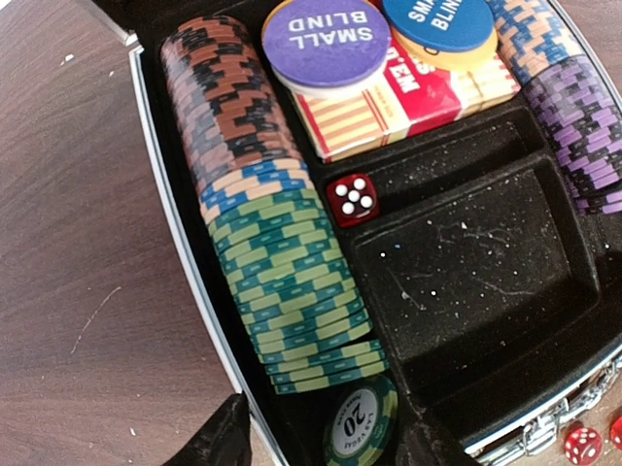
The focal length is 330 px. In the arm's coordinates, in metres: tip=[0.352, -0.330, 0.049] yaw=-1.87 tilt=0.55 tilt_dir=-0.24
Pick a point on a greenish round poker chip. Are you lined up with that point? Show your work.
Greenish round poker chip: pixel (357, 434)
Going straight down, the gripper lands at: (324, 389)
Offset right in the picture ≈ 0.012 m
Offset up in the picture ≈ -0.014 m
Picture right, in the arm's axes = (cos(yaw), sin(yaw)) = (cos(-1.87), sin(-1.87)) = (-0.295, -0.956)
Picture up, in the arm's axes = (-sin(yaw), cos(yaw)) = (0.956, -0.295)
Move = offset right · picture right + offset up · picture up = 0.012 · (-0.295, -0.956) + (-0.014) · (0.956, -0.295) = (-0.017, -0.007) m
Goal = tip + move = (0.352, -0.330) + (-0.017, -0.007) = (0.335, -0.337) m
Distance to move = √((-0.017)² + (-0.007)²) = 0.018 m
Lined up (within 0.02 m)? 0.018 < 0.02, so yes
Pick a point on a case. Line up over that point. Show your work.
Case: pixel (503, 366)
Going straight down, the gripper lands at: (324, 389)
Offset right in the picture ≈ 0.071 m
Offset up in the picture ≈ 0.006 m
Picture right, in the arm's axes = (cos(yaw), sin(yaw)) = (cos(-1.87), sin(-1.87)) = (-0.295, -0.956)
Picture up, in the arm's axes = (-sin(yaw), cos(yaw)) = (0.956, -0.295)
Move = offset right · picture right + offset up · picture up = 0.071 · (-0.295, -0.956) + 0.006 · (0.956, -0.295) = (-0.015, -0.070) m
Goal = tip + move = (0.352, -0.330) + (-0.015, -0.070) = (0.337, -0.400) m
Distance to move = √((-0.015)² + (-0.070)²) = 0.072 m
Lined up to begin with (within 0.02 m)? 0.072 ≥ 0.02, so no
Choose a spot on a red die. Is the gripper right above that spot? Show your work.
Red die: pixel (353, 198)
Going straight down, the gripper lands at: (324, 389)
Offset right in the picture ≈ 0.011 m
Offset up in the picture ≈ 0.070 m
Picture right, in the arm's axes = (cos(yaw), sin(yaw)) = (cos(-1.87), sin(-1.87)) = (-0.295, -0.956)
Picture up, in the arm's axes = (-sin(yaw), cos(yaw)) = (0.956, -0.295)
Move = offset right · picture right + offset up · picture up = 0.011 · (-0.295, -0.956) + 0.070 · (0.956, -0.295) = (0.064, -0.031) m
Goal = tip + move = (0.352, -0.330) + (0.064, -0.031) = (0.416, -0.361) m
Distance to move = √(0.064² + (-0.031)²) = 0.071 m
Lined up (within 0.02 m)? 0.071 ≥ 0.02, so no
